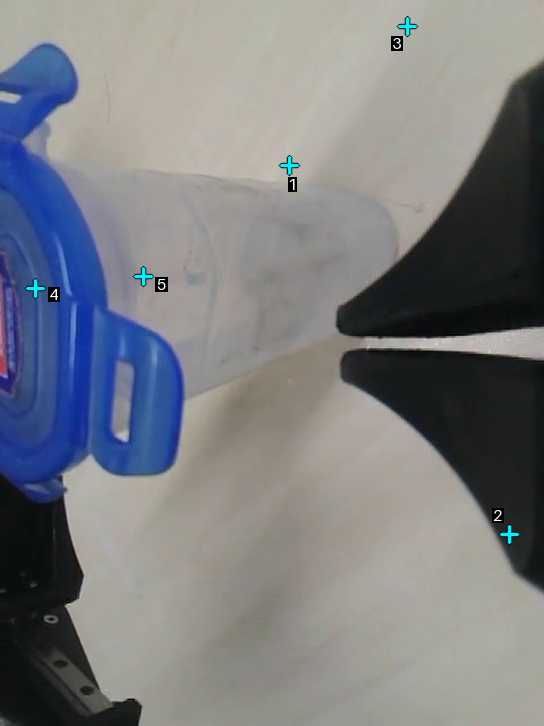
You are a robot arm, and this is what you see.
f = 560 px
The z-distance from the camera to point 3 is 9.1 inches.
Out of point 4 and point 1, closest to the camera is point 4.
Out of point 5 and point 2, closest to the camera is point 2.
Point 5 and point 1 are 6.8 inches apart.
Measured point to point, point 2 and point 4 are 4.0 inches apart.
